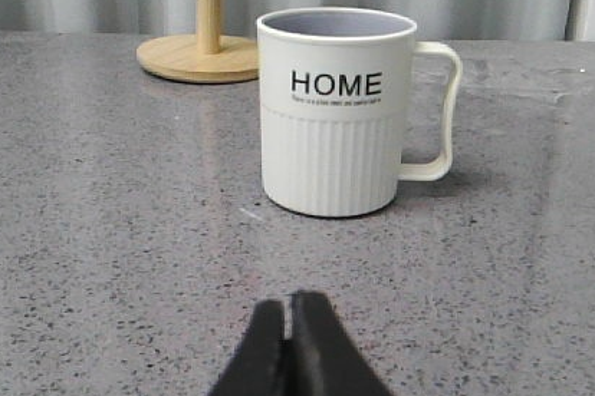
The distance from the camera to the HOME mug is 0.333m.
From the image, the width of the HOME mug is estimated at 0.105m.
